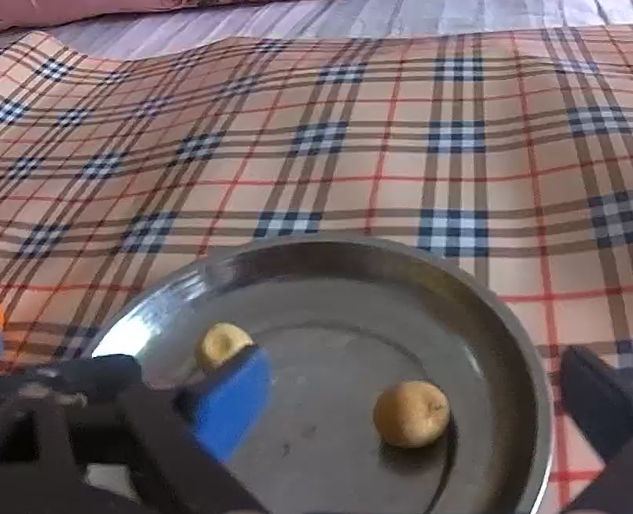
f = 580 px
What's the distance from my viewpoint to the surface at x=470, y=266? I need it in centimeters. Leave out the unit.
30.8

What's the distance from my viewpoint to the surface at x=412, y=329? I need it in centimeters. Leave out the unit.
27.7

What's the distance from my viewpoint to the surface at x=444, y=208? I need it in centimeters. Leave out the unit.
34.6

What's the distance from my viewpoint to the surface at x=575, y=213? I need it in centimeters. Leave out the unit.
31.3

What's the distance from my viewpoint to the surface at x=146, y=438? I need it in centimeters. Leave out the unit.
7.9

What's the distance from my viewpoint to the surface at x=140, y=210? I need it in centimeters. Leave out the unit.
40.8

